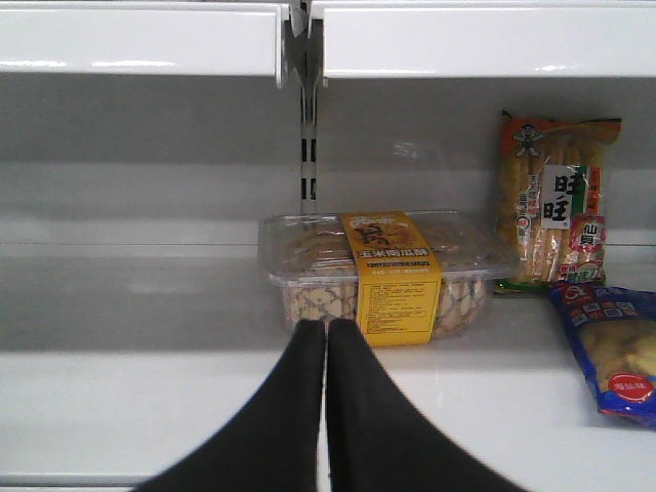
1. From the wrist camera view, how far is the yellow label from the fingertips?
32.0 cm
